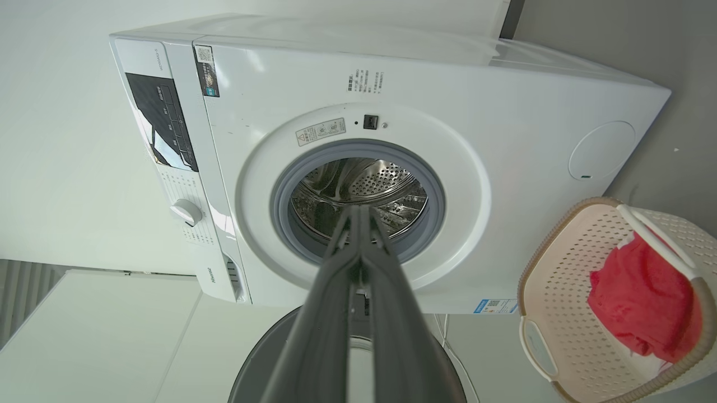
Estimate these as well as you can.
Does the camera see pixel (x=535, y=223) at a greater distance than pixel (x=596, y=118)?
Yes
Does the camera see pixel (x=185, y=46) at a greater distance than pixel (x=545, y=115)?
No
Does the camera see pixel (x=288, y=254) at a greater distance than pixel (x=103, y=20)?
No
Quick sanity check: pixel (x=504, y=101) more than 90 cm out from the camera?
No
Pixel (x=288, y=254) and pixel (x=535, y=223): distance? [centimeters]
52.2 cm
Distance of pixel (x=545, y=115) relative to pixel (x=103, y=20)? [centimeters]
124.0 cm
